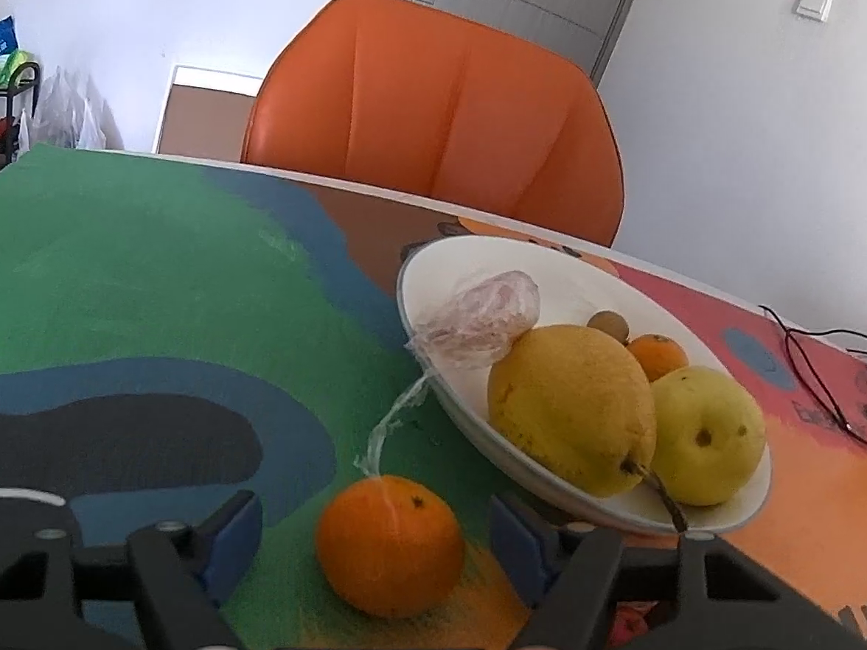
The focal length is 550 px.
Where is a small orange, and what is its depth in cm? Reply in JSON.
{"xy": [390, 547], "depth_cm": 13.7}
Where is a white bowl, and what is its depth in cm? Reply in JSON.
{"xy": [443, 267], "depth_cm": 26.4}
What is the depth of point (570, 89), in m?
0.620
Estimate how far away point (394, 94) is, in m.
0.602
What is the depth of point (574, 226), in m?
0.643
